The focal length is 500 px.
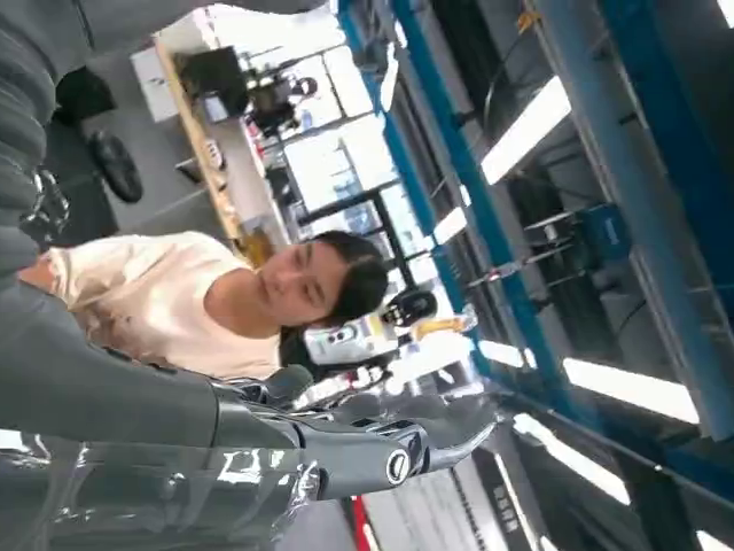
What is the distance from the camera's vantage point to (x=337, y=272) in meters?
0.861

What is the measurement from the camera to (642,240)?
7.107ft

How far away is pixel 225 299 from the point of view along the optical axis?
37.04 inches

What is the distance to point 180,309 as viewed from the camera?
951 millimetres

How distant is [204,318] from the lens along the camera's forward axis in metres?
0.952

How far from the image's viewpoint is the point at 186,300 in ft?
3.137
